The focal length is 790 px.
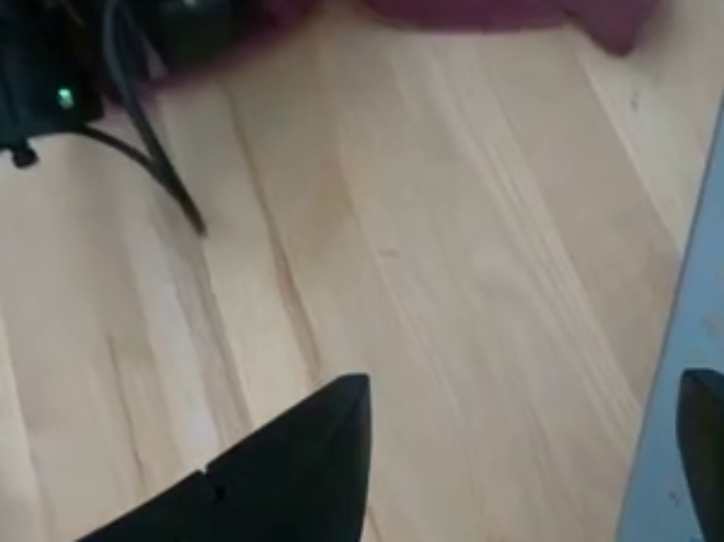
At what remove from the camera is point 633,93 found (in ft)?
1.269

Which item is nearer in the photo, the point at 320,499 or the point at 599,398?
the point at 320,499

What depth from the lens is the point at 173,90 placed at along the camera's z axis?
0.501 m

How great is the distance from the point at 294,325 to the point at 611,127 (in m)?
0.198

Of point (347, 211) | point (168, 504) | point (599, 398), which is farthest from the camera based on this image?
point (347, 211)

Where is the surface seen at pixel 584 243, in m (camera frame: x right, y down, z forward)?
(0.111, -0.014, 0.381)

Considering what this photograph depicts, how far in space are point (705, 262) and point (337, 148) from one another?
25.6 cm

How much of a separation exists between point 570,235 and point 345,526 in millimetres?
317

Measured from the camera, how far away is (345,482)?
0.088 meters

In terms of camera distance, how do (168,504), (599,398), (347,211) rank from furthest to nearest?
1. (347,211)
2. (599,398)
3. (168,504)

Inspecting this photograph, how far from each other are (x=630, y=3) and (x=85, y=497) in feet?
1.305

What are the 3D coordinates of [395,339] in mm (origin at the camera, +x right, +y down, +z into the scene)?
(19, 36, 409)

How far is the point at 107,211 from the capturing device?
1.642 feet

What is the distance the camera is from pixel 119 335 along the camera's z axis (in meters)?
0.477

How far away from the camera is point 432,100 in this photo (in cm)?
43.0

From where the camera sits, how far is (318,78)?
0.463 meters

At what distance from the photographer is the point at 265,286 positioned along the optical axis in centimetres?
44.6

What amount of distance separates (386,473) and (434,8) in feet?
0.806

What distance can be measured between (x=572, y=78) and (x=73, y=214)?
315mm

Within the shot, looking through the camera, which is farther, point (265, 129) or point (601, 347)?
point (265, 129)

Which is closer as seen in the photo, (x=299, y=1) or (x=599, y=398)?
(x=599, y=398)

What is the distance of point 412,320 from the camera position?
1.337ft

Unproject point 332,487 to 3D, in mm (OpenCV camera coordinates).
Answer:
(-3, 23, 84)
